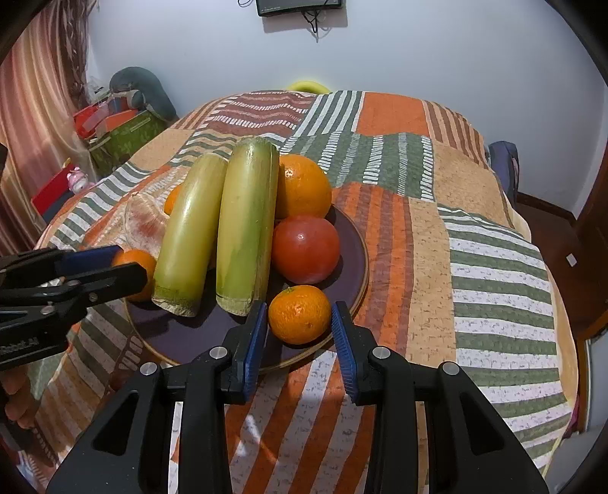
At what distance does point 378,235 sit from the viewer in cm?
19.2

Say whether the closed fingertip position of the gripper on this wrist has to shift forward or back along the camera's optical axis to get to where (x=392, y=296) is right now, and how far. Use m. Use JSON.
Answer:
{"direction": "forward", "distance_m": 0.019}

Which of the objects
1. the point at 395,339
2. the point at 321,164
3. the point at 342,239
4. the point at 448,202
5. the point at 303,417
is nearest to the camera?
the point at 303,417

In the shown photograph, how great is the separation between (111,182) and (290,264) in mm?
363

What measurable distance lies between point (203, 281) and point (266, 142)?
0.323 ft

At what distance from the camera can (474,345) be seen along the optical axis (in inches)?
4.42

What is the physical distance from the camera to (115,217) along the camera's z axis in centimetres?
23.9

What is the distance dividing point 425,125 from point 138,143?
59.49 inches

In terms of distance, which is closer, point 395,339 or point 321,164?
point 395,339

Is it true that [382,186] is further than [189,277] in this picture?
Yes

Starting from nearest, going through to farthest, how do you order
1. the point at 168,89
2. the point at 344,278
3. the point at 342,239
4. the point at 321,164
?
the point at 344,278 → the point at 342,239 → the point at 321,164 → the point at 168,89

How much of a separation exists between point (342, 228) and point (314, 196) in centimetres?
3.8

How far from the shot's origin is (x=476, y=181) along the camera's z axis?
237 mm

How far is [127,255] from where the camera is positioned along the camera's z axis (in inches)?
5.33

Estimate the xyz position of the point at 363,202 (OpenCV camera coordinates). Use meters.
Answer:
(0.066, -0.049, 0.223)

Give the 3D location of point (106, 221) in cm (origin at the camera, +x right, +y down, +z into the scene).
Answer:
(-25.4, -4.1, 23.7)

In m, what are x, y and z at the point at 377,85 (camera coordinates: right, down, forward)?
(0.394, -0.814, 0.890)

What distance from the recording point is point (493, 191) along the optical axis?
229 mm

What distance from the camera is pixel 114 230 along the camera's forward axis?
228 mm

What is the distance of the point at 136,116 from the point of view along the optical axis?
3.375 feet

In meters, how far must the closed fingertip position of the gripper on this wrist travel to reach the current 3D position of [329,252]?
0.04

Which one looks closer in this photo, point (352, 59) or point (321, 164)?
point (321, 164)

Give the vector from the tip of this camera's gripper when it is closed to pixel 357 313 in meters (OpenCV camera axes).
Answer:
(0.037, 0.003, 0.014)

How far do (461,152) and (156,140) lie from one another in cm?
54.7

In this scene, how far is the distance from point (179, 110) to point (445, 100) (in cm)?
156.9

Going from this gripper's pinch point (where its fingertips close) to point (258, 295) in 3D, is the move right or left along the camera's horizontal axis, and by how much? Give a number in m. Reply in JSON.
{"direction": "left", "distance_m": 0.023}

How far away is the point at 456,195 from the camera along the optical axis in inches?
9.00
